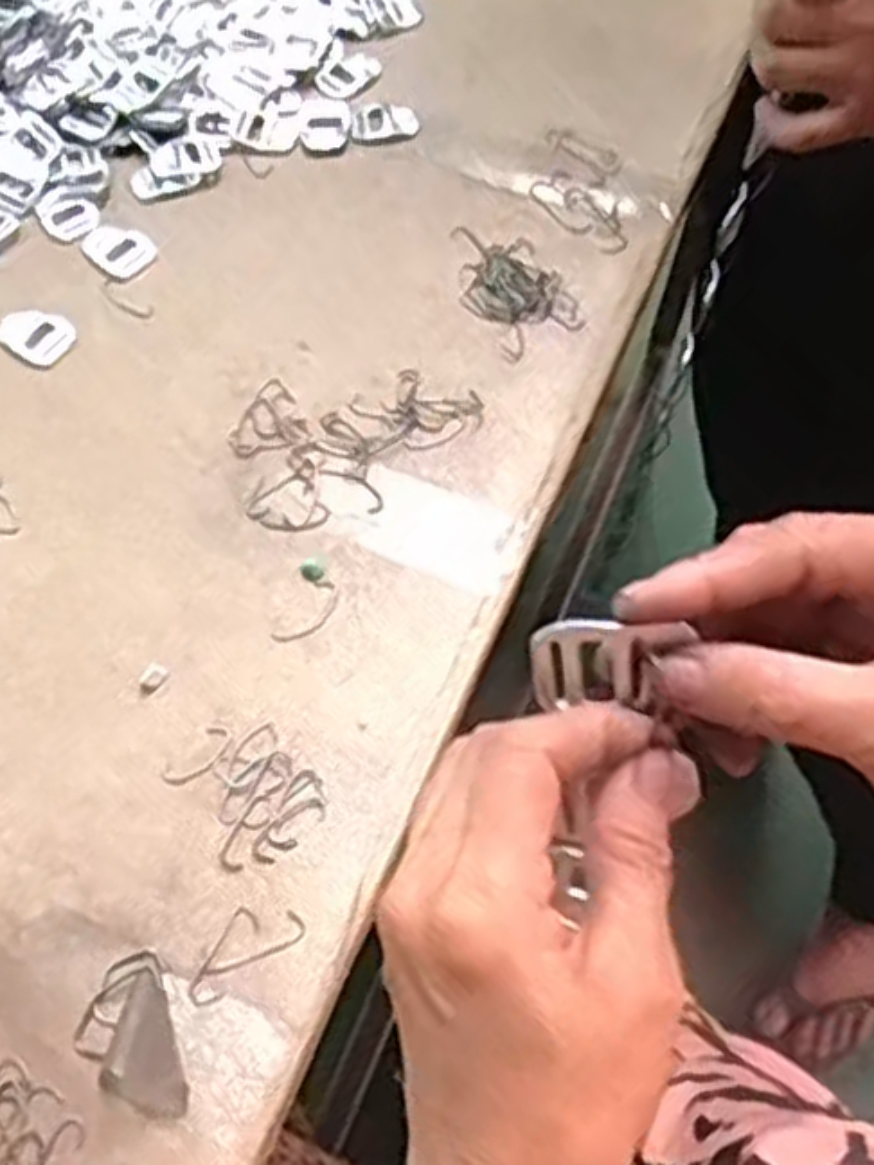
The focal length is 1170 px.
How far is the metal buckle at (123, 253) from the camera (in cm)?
64.5
